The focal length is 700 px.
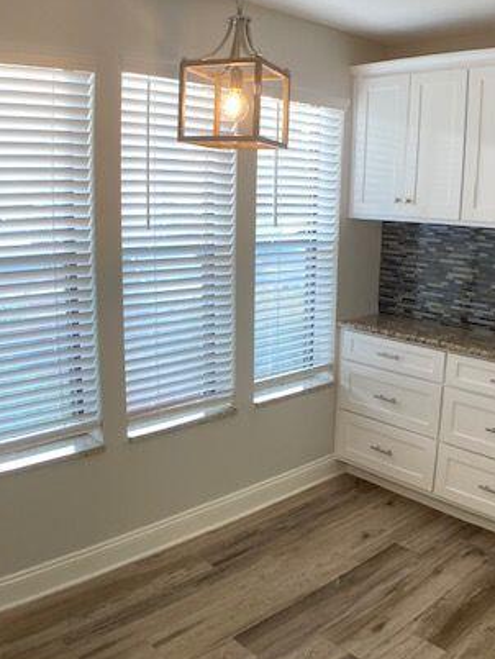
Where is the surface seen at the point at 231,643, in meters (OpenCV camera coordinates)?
(-0.06, 1.19, 2.64)

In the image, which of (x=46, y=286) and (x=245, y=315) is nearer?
(x=46, y=286)

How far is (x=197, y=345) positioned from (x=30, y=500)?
1.00 m

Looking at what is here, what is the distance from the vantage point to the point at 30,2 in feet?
8.36

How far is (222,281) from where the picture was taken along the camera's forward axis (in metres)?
3.35

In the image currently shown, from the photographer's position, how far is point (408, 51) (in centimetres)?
387

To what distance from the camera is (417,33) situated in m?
3.61

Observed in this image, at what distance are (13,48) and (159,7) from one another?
69 cm

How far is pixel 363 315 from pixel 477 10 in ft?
5.69

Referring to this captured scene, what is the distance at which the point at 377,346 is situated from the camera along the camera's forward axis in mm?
3782

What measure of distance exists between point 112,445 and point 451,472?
1.72 meters

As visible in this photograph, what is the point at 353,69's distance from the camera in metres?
3.75

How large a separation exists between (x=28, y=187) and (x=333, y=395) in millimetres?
2120

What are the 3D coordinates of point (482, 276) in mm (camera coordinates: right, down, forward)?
(1283, -290, 3742)

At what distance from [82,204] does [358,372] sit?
72.9 inches

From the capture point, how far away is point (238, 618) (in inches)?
110

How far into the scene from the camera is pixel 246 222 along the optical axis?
11.1 ft

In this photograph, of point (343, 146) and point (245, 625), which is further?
point (343, 146)

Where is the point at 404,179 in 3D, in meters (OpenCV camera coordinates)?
(0.83, -0.79, 3.64)

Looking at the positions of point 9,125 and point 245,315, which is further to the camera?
point 245,315

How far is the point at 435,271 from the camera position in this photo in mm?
3943
